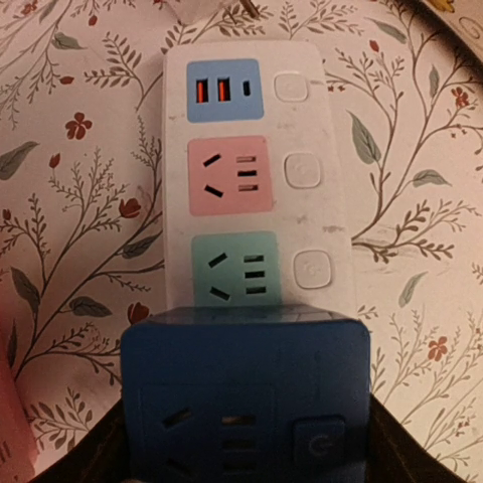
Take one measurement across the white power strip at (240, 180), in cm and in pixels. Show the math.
True span ≈ 7.6 cm
Endpoints: (163, 184), (342, 175)
Span in pixels = sqrt((342 - 163)^2 + (184 - 175)^2) = 179 px
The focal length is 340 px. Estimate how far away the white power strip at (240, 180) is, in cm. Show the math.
Distance = focal length * true span / span in pixels = 340 * 7.6 / 179 = 14.4 cm
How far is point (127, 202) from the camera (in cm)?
16.7
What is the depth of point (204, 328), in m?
0.07
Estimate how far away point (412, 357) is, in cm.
16.2
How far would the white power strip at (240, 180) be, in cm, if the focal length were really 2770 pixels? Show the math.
Distance = focal length * true span / span in pixels = 2770 * 7.6 / 179 = 117.6 cm
